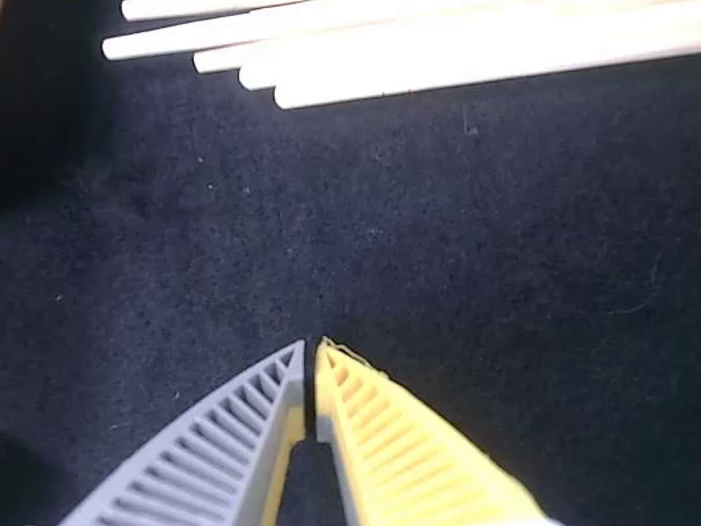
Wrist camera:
**Give me the direct distance from the spot at pixel <359, 68> to the spot at pixel <408, 174>. Measure in cm.**
2.7

**What depth does the camera see the spot at pixel <494, 52> at (cm)?**
13.5

**Could you tell me how far apart the spot at pixel <608, 97> and the spot at pixel <303, 342> really are (cm)?**
8.6

**Compute the norm of the vector from the spot at pixel <640, 162> to the spot at pixel <118, 376>. Measure in cm.**
12.6

**Give me the depth of the spot at pixel <303, 342>. Measure in cm.**
13.4

